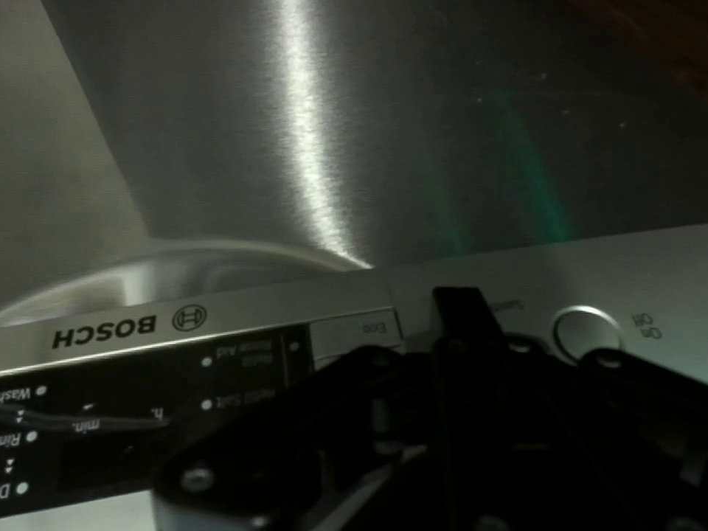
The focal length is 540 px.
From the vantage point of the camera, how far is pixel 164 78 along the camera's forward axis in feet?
1.21

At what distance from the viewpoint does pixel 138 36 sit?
0.43m

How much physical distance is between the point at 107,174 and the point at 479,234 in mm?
194

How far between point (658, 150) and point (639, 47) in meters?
0.16

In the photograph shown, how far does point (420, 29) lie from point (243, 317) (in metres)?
0.30

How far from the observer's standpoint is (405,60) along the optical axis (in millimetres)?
363

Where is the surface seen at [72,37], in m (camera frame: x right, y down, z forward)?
(-0.228, -0.185, 0.440)

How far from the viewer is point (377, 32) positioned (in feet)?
1.32

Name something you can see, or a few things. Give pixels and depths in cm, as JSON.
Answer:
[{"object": "black display", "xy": [109, 435], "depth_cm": 16.1}]

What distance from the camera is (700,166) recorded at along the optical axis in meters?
0.26

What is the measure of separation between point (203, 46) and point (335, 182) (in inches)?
8.37

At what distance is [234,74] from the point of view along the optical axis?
36.7cm

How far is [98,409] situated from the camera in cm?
16.6

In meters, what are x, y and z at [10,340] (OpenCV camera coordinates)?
(-0.116, 0.025, 0.183)

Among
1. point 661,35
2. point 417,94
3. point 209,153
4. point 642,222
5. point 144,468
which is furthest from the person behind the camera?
point 661,35

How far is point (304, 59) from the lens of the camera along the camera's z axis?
1.228ft

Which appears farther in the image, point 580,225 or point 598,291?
point 580,225

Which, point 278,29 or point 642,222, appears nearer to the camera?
point 642,222
